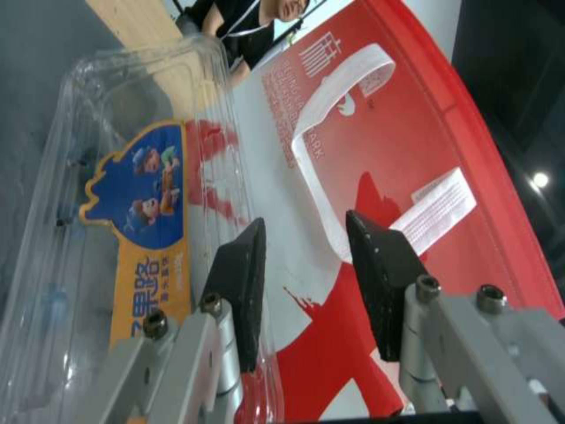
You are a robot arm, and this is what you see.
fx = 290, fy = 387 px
- Find the real distance, not the image one, between point (281,121) and the takeout bag at pixel (376,135). Round it. Don't use digits.
- Four inches
- Say which is nearer to the lens: point (455,262) or the takeout bag at pixel (376,135).
- Point (455,262)
- Depth to point (467,171), please. Round it. Don't use digits.
- Eight inches
- closer to camera: point (87,338) or point (308,301)?
- Point (87,338)
- Depth to point (281,121), please. Round it. Don't use digits.
- Eleven inches
- how much further back is point (325,55) compared to point (369,134)
Round it. Don't use digits.
- Two inches
